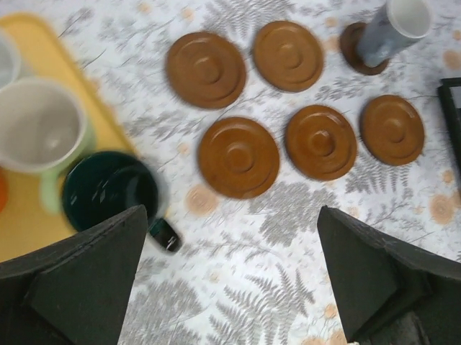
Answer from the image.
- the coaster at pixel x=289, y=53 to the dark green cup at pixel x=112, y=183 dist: 30.2 cm
